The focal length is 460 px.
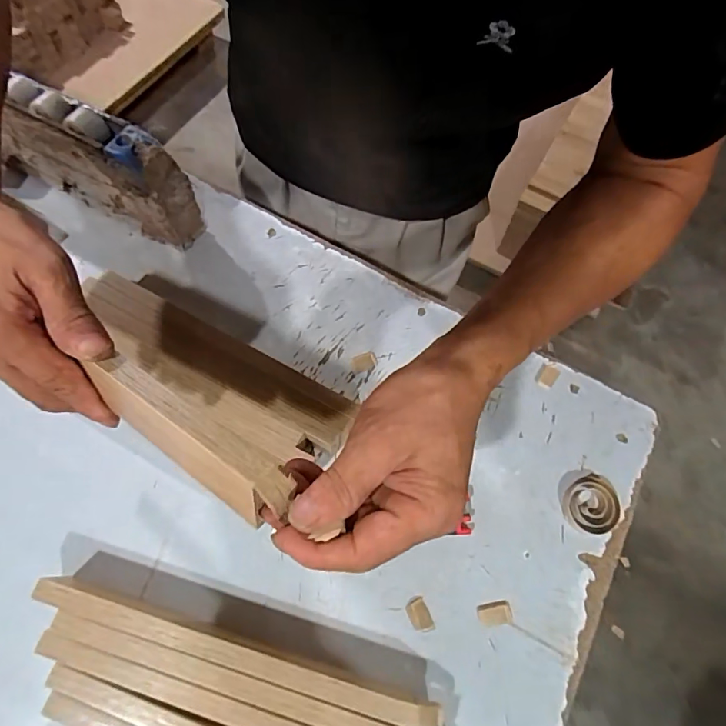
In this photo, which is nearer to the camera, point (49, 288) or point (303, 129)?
point (49, 288)

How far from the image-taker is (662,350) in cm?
156.3

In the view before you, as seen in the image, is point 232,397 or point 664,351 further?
point 664,351

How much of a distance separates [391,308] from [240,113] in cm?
31.0

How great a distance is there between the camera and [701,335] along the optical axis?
1.65 meters

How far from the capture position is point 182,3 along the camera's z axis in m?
1.89

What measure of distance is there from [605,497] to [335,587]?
10.56 inches

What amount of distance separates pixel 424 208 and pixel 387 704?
0.50 meters

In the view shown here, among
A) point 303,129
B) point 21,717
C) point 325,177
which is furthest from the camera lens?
point 325,177

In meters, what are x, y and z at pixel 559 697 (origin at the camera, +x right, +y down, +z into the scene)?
(0.164, 0.279, 0.387)

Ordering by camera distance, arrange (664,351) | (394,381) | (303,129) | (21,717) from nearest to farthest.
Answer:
(394,381)
(21,717)
(303,129)
(664,351)

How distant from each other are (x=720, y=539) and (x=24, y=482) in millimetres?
1667

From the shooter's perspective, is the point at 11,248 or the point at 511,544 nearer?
the point at 11,248

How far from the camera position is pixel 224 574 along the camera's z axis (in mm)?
403

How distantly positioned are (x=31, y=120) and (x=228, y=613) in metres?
0.50

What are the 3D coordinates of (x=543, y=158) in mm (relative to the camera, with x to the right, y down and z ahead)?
(521, -590, 1343)

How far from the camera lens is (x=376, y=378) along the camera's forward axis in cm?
49.3

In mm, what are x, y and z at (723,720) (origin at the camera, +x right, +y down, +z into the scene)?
(868, 860, 1120)

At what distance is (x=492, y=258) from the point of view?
1481 millimetres

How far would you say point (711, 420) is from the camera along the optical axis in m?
1.42

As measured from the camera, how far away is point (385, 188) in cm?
53.3

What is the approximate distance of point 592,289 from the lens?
29.9cm

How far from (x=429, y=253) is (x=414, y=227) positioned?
43 millimetres
